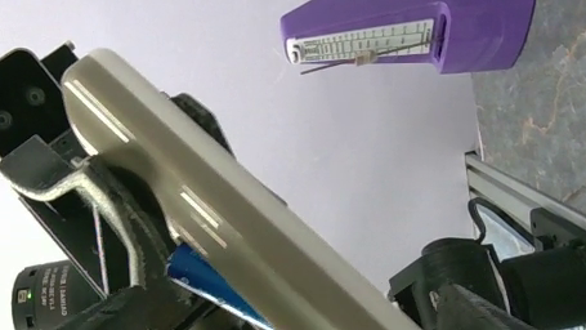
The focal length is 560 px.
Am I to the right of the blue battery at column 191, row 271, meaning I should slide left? Yes.
